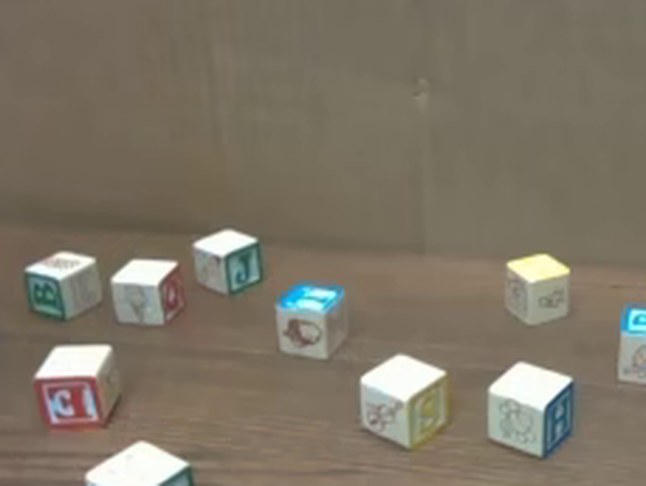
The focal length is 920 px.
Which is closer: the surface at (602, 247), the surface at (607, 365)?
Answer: The surface at (607, 365).
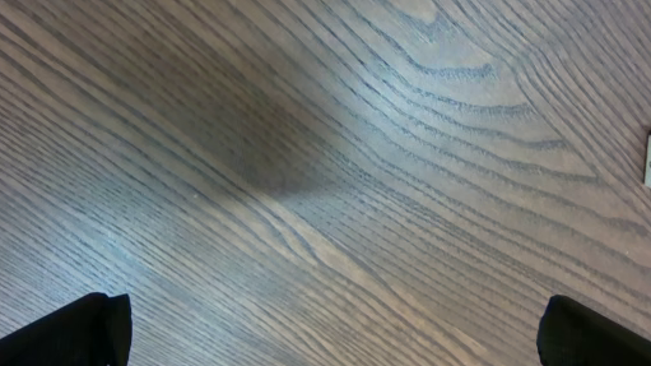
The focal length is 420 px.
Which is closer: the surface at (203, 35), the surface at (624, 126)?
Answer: The surface at (203, 35).
